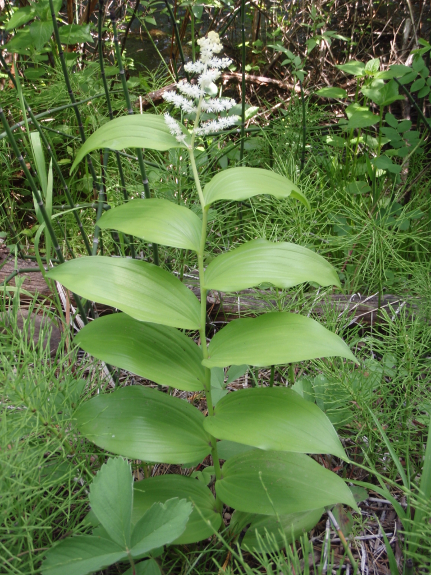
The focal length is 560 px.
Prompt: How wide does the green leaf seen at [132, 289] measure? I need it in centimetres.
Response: 4.9 centimetres

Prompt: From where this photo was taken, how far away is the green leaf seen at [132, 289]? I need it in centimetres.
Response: 52.4 centimetres

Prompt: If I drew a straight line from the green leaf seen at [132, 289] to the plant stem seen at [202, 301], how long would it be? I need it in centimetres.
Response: 7.3 centimetres

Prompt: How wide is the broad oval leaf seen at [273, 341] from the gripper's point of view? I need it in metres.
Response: 0.049 metres

